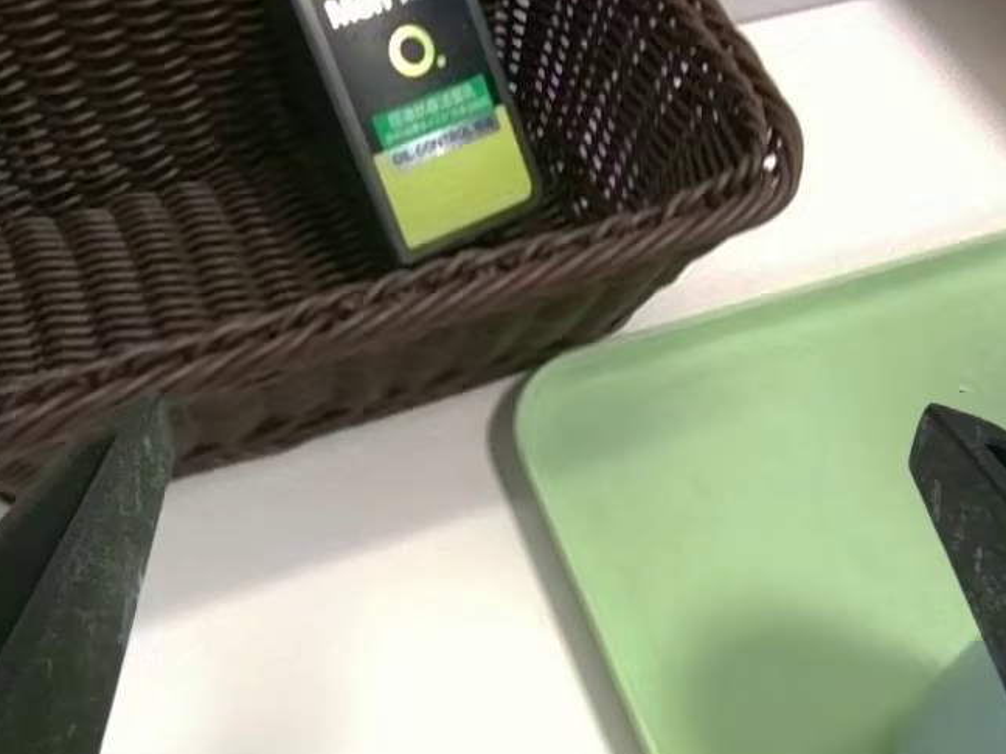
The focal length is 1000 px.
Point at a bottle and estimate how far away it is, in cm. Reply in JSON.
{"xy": [410, 95], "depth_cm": 33.4}
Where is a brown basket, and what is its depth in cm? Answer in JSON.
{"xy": [31, 235], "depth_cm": 38.9}
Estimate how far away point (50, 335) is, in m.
0.36
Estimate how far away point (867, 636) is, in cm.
31.0
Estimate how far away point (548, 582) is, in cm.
32.4
